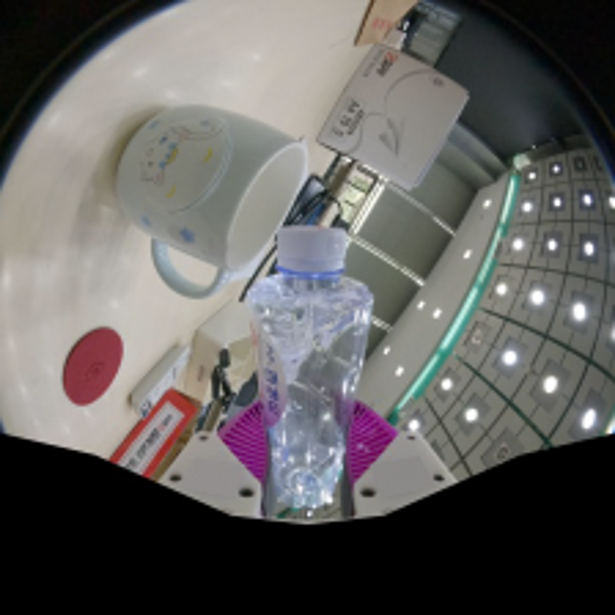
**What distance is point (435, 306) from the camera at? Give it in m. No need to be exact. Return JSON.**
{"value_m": 3.9}

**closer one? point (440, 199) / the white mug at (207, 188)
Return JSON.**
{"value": "white mug at (207, 188)"}

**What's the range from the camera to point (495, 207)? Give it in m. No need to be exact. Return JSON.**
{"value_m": 3.0}

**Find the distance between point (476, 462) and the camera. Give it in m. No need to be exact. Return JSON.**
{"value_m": 1.4}

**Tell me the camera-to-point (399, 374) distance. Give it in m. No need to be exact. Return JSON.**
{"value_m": 3.9}

